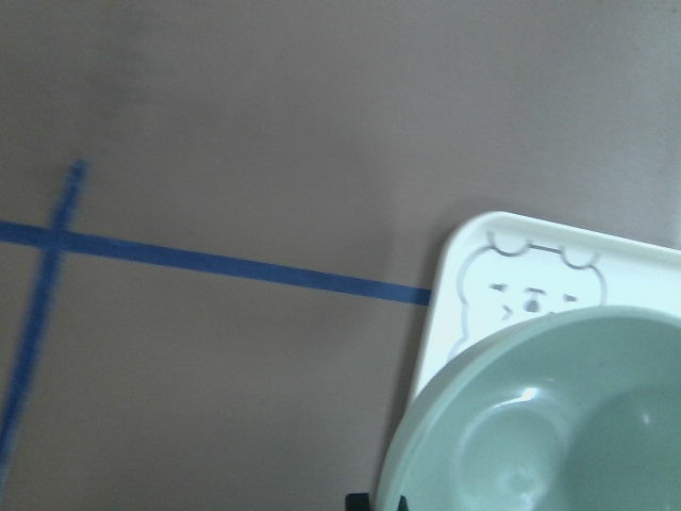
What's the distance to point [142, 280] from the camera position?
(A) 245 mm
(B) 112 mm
A
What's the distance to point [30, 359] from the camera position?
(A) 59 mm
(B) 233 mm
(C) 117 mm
B
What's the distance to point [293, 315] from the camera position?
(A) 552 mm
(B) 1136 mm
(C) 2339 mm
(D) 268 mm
D
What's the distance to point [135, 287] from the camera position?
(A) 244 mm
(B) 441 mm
A
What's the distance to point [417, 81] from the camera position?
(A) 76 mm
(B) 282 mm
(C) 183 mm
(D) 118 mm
B
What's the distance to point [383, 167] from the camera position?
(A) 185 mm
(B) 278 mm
B
